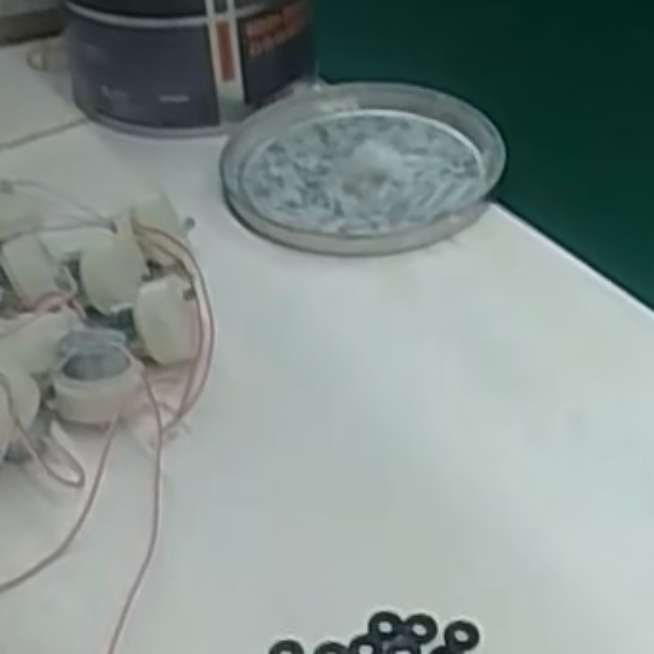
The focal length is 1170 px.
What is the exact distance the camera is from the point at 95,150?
0.58m

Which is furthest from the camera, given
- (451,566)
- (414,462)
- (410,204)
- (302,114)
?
(302,114)

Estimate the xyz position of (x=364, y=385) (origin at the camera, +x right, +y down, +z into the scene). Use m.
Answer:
(0.014, 0.022, 0.446)

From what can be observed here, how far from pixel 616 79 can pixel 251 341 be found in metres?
0.91

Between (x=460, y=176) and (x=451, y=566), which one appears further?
(x=460, y=176)

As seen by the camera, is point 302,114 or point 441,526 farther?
point 302,114

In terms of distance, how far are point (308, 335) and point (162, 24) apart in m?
0.18

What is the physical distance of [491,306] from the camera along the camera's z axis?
18.28 inches

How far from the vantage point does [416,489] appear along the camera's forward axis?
399mm

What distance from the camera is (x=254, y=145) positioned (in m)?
0.56

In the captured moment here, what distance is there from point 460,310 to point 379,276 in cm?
4.2

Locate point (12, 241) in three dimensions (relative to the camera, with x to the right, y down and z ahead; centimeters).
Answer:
(-12.4, -3.4, 47.2)

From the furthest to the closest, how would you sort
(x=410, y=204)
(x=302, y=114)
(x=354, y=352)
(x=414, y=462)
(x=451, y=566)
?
1. (x=302, y=114)
2. (x=410, y=204)
3. (x=354, y=352)
4. (x=414, y=462)
5. (x=451, y=566)

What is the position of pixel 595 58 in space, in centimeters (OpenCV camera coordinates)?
(28.7, -28.7, 123.3)

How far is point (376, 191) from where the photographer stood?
0.54 m

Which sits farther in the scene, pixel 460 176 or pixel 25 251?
pixel 460 176

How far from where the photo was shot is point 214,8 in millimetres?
536

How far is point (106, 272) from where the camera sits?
1.532 ft

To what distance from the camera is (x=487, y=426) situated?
41.9cm

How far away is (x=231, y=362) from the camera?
0.46 m

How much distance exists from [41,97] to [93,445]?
10.52 inches

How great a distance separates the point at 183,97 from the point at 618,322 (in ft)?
0.80

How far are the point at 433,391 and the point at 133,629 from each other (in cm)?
14.1
